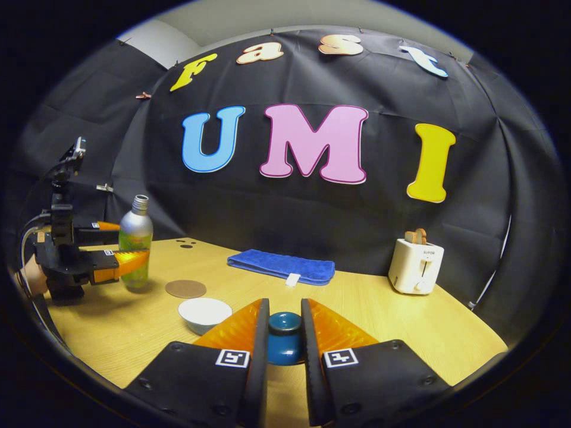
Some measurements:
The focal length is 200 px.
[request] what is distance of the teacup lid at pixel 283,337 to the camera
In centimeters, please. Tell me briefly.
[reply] 9.6 cm from the camera.
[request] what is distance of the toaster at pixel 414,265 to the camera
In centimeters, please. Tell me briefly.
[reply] 40.2 cm from the camera.
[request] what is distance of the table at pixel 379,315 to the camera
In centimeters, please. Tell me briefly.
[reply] 32.8 cm from the camera.
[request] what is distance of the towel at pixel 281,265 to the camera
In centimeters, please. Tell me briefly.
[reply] 62.2 cm from the camera.
